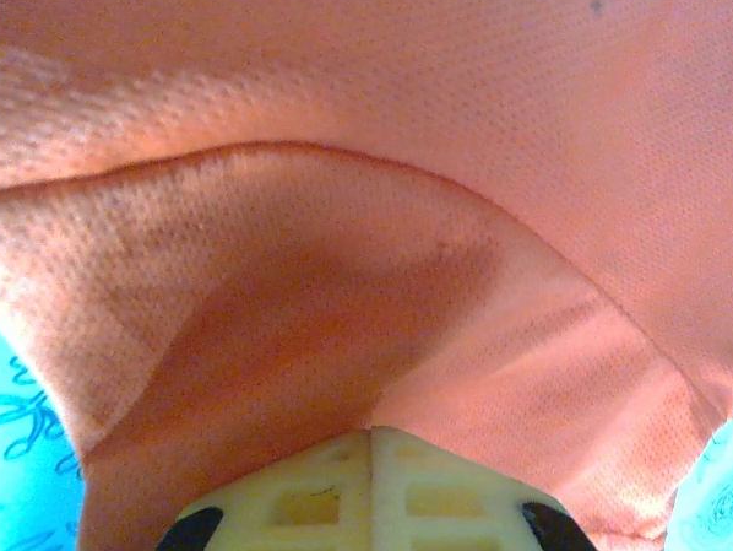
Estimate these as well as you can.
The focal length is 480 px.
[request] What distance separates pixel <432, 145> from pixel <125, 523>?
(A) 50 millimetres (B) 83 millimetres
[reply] B
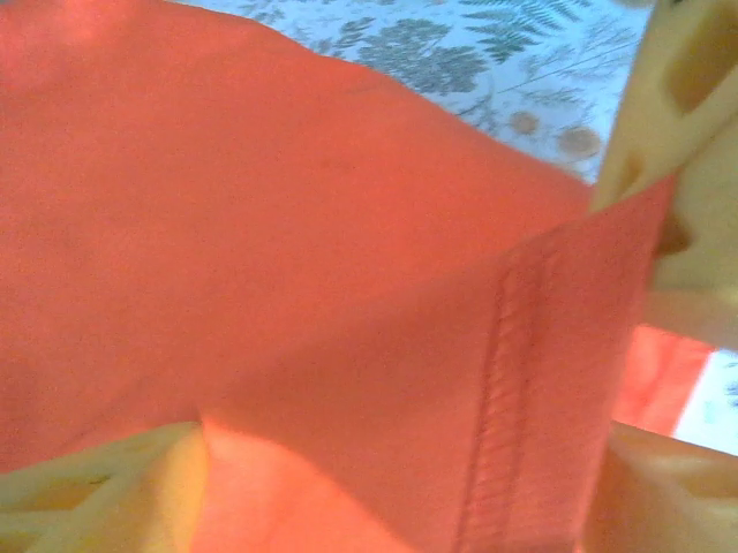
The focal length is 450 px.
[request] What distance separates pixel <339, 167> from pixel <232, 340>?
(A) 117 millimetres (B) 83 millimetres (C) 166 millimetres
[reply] A
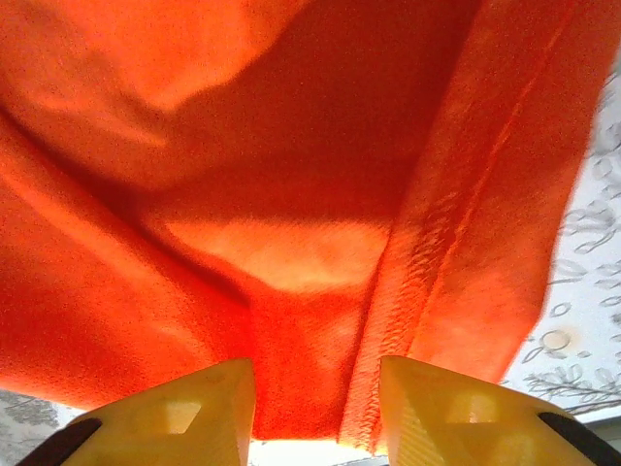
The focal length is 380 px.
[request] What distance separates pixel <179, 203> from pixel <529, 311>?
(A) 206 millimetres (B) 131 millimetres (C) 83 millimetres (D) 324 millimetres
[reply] B
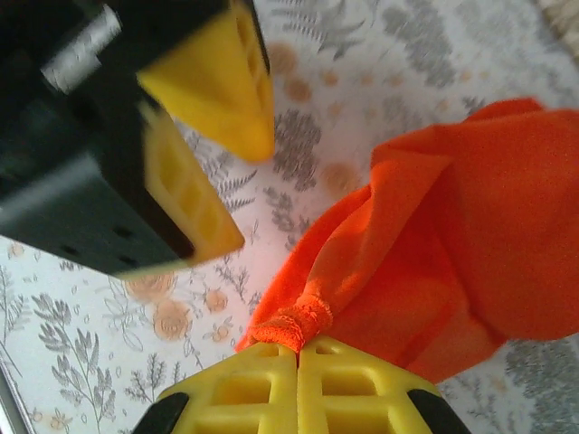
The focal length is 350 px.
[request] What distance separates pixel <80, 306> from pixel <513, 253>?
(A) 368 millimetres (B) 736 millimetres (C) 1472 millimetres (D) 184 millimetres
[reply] A
